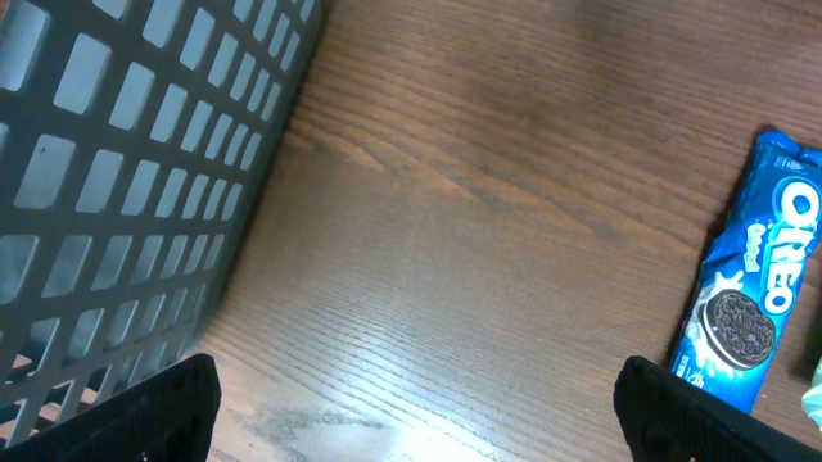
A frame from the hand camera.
What's the approach distance from the fingertips to the blue cookie pack near 752,271 in centimeters? Tell me briefly. Around 15.2 cm forward.
Check: the blue cookie pack near 752,271 lies to the left of the end effector? True or false? False
